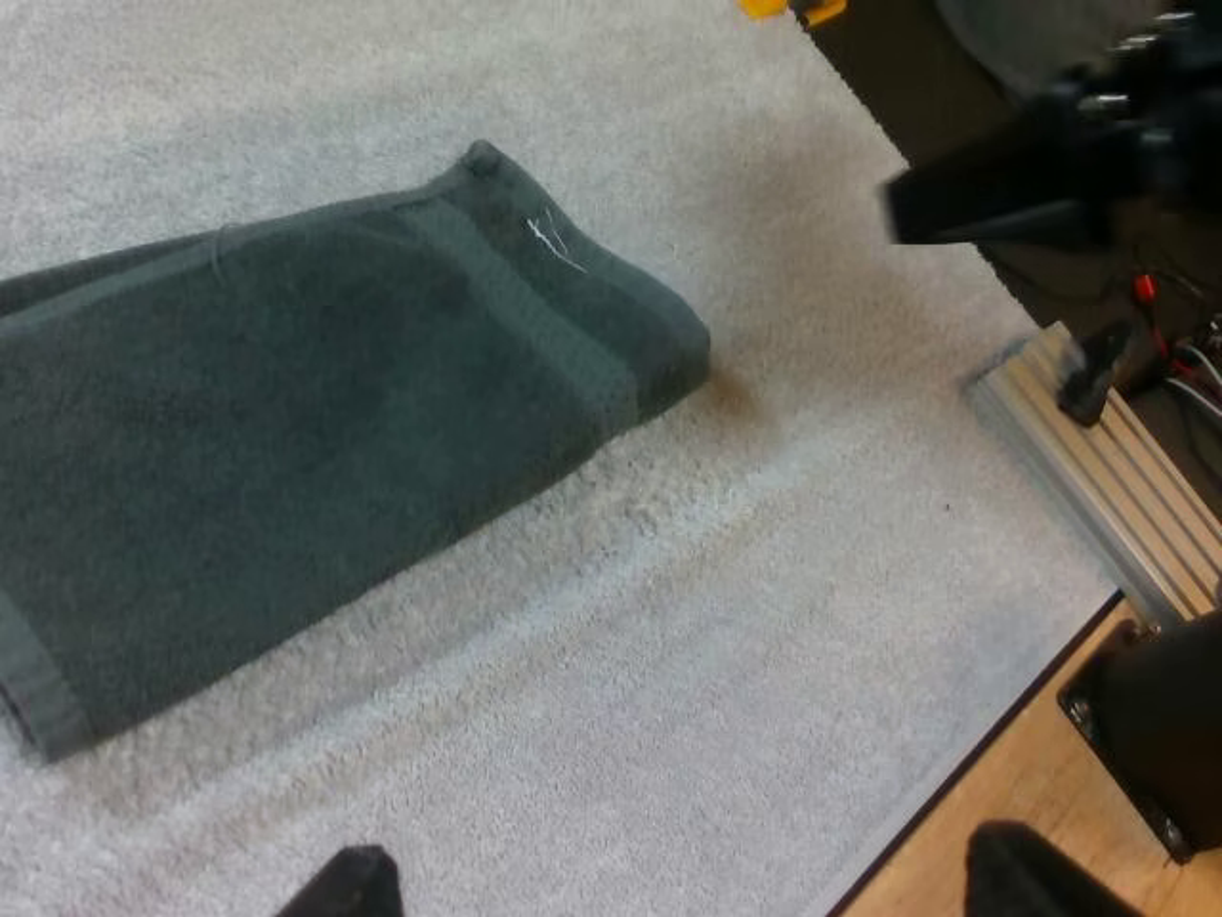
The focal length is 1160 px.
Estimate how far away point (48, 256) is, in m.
0.38
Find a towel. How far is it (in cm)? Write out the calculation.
Pixel: (289, 411)
Edges: (193, 236), (390, 576)
Size in the image = √((390 − 193)² + (576 − 236)²) = 393 px
Actual size ≈ 13.8 cm
Distance from the camera = focal length × actual size / size in the image = 1160 × 13.8 / 393 = 40.7 cm
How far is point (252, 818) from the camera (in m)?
0.33
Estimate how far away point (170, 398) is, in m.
0.37
